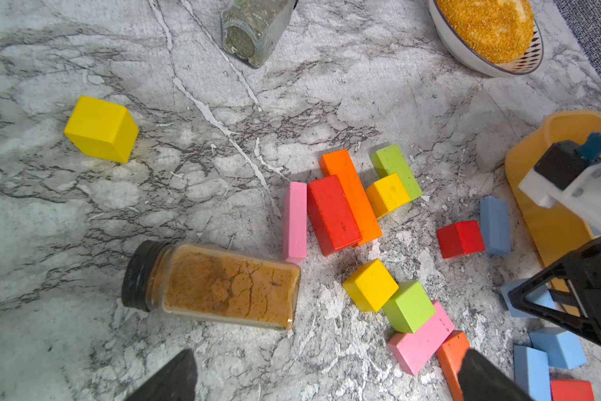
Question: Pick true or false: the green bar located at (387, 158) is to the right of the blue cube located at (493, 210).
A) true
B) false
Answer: B) false

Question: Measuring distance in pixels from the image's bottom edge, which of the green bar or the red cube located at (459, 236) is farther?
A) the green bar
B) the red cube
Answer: A) the green bar

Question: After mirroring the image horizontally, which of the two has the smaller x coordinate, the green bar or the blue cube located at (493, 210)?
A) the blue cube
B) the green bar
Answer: A) the blue cube

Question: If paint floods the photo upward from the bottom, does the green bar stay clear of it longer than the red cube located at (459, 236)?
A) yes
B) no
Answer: A) yes

